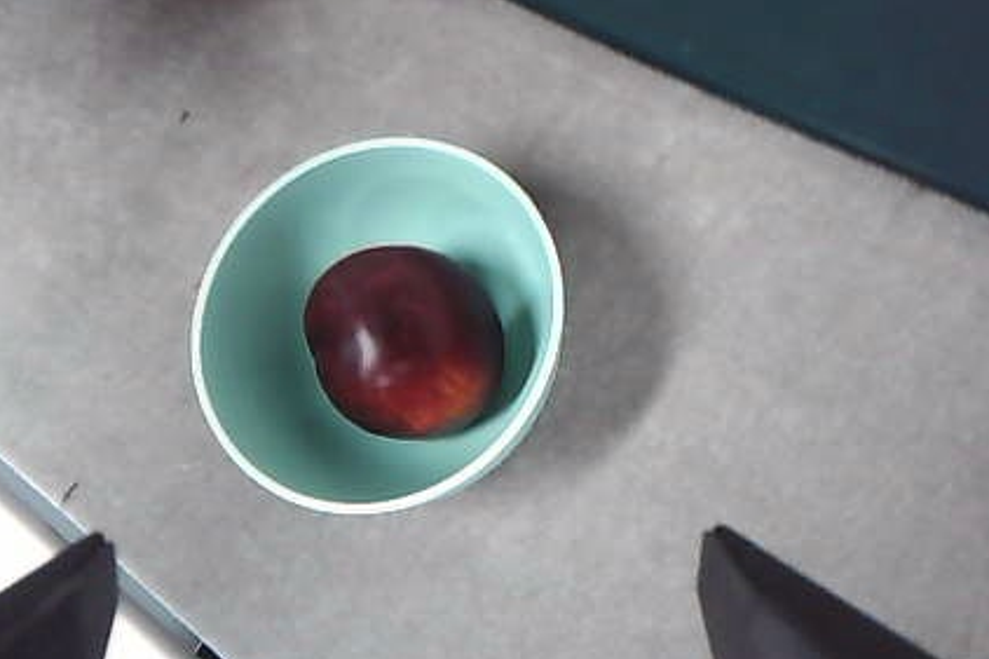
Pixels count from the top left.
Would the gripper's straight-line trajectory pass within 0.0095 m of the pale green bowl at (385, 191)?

No

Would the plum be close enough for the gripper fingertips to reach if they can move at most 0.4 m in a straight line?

Yes

